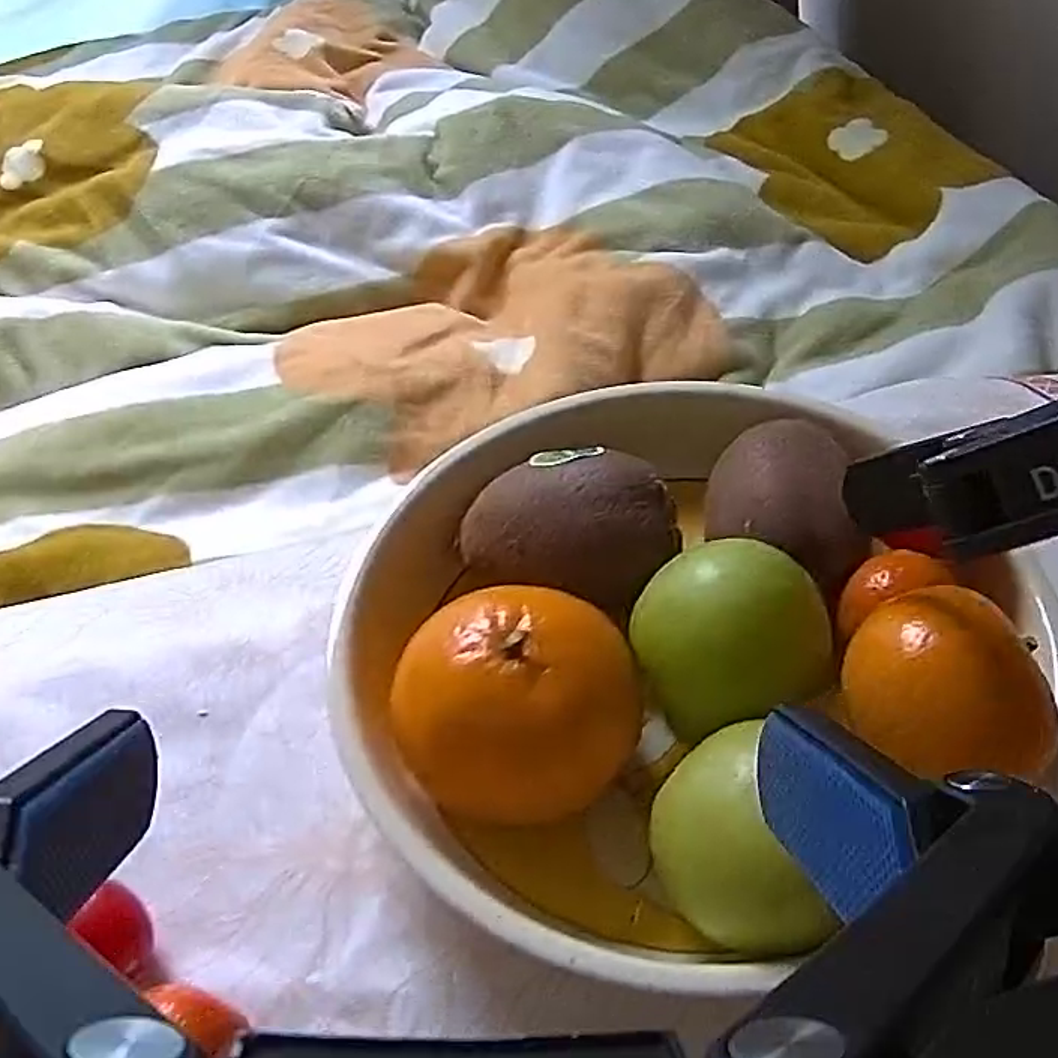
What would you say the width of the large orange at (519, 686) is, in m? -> 0.060 m
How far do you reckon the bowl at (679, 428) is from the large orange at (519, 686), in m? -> 0.132 m
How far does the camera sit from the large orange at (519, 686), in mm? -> 255 mm
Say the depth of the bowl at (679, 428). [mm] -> 355 mm
